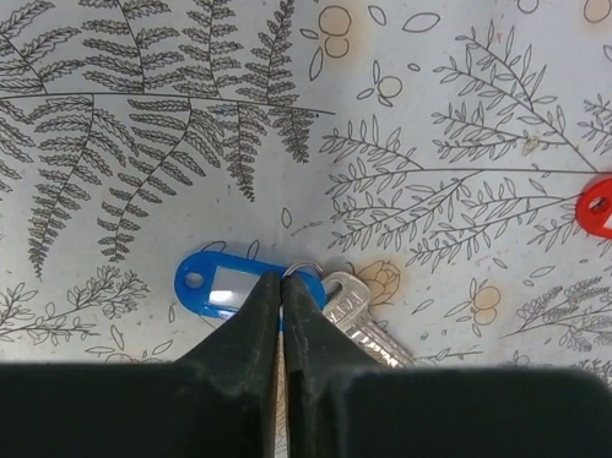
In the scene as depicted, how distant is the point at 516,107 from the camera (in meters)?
0.148

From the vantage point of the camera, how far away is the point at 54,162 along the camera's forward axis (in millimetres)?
127

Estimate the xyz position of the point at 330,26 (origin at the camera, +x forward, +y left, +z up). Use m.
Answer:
(0.128, -0.006, 0.054)

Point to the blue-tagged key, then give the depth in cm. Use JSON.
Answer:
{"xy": [221, 283], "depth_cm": 14.9}

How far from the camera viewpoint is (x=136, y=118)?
4.99 inches

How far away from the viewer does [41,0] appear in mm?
112

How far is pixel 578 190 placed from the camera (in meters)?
0.164

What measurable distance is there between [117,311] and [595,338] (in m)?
0.180

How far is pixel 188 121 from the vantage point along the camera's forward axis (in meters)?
0.130

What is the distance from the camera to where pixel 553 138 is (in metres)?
0.155

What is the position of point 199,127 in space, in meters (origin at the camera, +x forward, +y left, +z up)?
(0.131, 0.029, 0.028)

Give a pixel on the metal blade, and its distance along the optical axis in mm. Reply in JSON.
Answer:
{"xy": [363, 321], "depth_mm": 164}

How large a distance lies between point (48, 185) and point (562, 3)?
154 mm

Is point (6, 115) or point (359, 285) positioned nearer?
point (6, 115)

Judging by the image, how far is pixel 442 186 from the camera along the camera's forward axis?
0.154m

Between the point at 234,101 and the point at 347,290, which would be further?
the point at 347,290

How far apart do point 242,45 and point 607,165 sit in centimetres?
12.6

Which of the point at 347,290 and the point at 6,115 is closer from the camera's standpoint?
the point at 6,115

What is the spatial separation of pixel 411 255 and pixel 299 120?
59 millimetres
